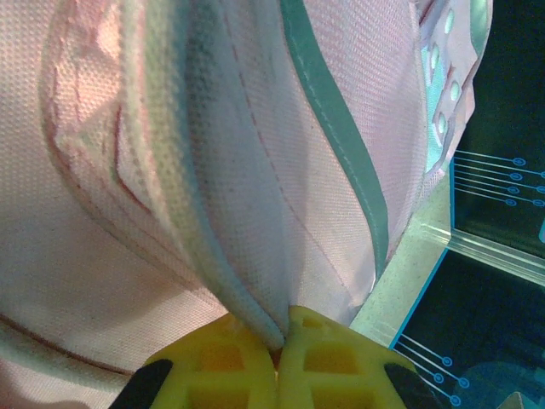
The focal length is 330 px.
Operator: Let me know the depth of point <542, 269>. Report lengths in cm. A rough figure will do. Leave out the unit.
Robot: 66
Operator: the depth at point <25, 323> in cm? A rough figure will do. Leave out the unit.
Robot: 7
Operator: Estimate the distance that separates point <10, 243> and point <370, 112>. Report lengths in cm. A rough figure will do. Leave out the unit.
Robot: 11
